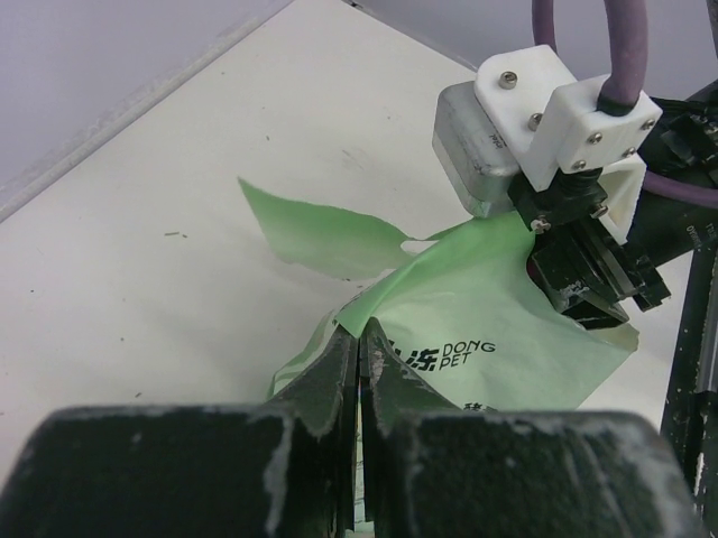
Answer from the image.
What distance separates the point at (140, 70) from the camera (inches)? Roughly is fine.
~20 inches
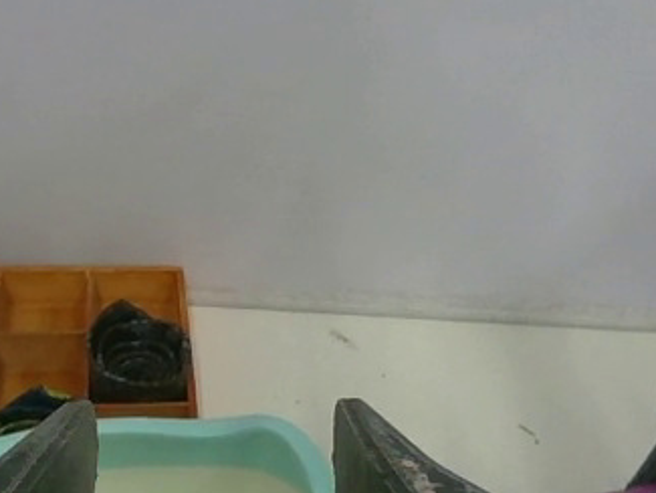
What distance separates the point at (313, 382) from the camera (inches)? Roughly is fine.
~29 inches
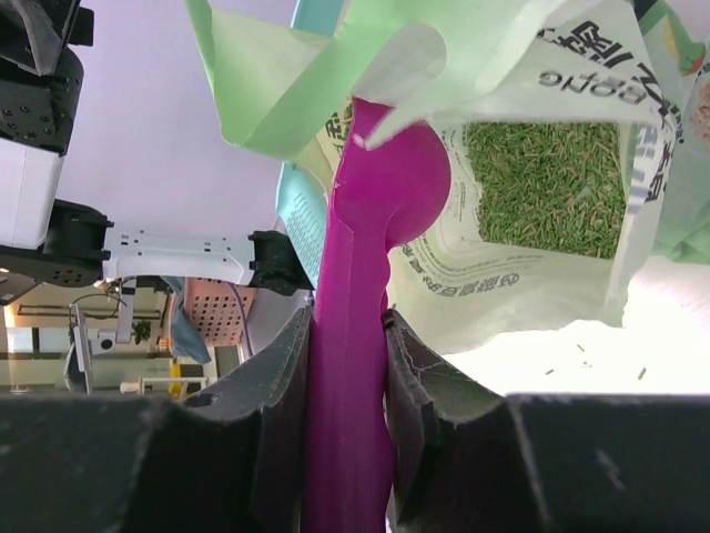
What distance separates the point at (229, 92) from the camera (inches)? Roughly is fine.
~6 inches
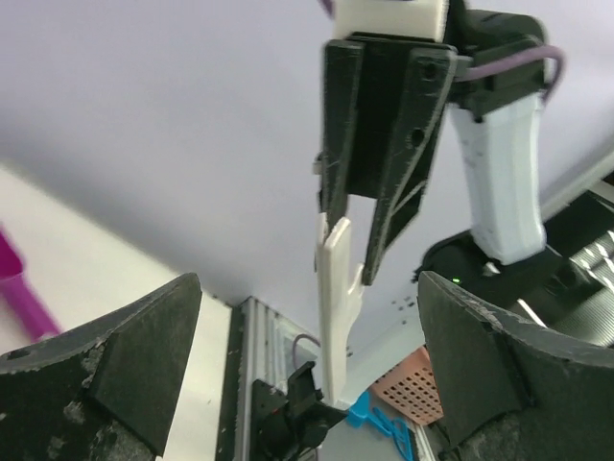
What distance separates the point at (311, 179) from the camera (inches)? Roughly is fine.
~27 inches
